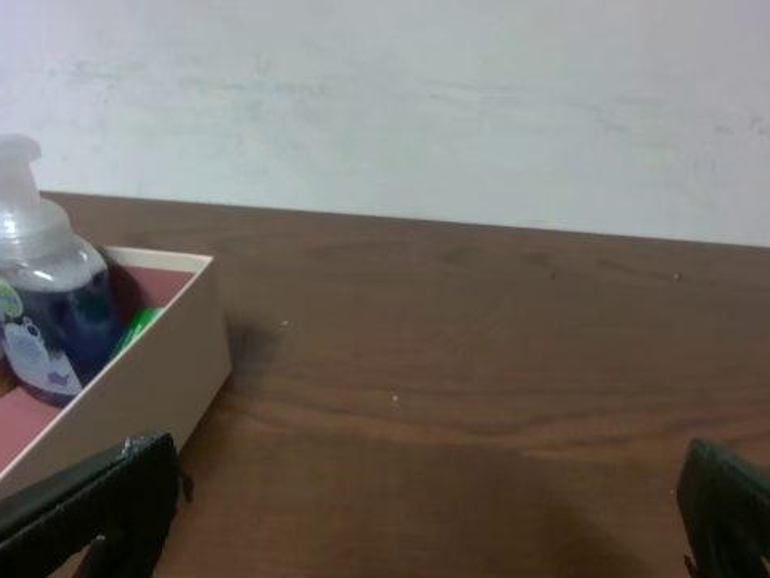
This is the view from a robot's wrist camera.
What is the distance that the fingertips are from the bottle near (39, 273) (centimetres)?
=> 27.5cm
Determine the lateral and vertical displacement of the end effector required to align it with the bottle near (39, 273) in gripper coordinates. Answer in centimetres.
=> left by 20.5cm; down by 3.7cm
